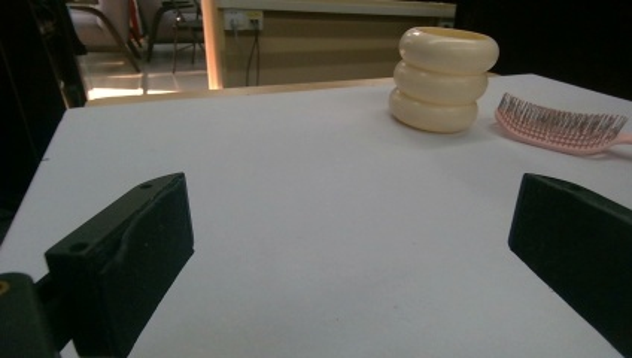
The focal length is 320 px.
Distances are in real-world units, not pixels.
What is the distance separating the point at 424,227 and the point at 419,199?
35 millimetres

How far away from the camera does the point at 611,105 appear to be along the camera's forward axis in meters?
0.503

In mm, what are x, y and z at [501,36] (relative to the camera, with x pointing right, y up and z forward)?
(780, 590, 1333)

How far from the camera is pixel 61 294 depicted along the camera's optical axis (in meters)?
0.057

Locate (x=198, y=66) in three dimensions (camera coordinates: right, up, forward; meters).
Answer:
(-1.186, 1.148, 3.306)

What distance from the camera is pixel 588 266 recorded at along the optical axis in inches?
2.93

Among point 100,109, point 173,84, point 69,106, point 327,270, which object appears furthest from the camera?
point 173,84

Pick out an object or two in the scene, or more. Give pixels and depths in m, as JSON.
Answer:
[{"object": "holder", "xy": [444, 78], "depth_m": 0.328}]

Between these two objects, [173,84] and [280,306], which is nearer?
[280,306]

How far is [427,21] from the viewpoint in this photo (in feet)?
5.881

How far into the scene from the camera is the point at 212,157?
11.16 inches

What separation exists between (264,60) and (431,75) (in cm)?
137.2

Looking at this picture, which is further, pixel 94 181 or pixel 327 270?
pixel 94 181

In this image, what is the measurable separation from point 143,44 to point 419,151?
4.142 meters

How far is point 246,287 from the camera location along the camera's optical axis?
0.169m

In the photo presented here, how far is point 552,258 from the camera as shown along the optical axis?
3.29 inches

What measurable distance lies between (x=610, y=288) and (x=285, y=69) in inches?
66.11

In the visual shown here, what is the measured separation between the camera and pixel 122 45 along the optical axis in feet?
9.514
